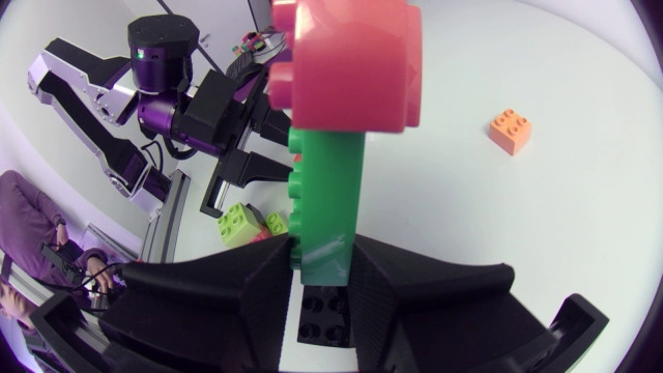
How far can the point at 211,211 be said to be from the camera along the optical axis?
0.199m

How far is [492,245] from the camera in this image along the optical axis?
0.428 ft

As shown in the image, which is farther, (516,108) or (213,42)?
(213,42)

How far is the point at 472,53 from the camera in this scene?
0.258 m

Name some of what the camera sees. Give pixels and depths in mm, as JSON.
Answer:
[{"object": "red brick", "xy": [356, 62], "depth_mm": 55}, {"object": "long green brick", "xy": [330, 197], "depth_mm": 85}]

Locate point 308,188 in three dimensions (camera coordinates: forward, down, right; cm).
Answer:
(8.5, 0.5, -0.5)

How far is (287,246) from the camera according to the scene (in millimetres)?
94

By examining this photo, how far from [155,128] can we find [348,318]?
236 millimetres

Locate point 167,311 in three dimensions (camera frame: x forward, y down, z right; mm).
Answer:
(37, 30, -34)

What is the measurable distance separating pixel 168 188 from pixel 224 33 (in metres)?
2.046

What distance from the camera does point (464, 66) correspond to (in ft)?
0.819

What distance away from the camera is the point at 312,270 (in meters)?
0.096

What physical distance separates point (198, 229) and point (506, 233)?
1.256ft

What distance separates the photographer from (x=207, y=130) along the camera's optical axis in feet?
0.506

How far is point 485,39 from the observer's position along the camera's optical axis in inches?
10.29

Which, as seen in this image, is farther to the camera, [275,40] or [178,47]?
[275,40]

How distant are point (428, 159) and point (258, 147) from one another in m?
0.265

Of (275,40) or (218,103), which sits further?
(275,40)
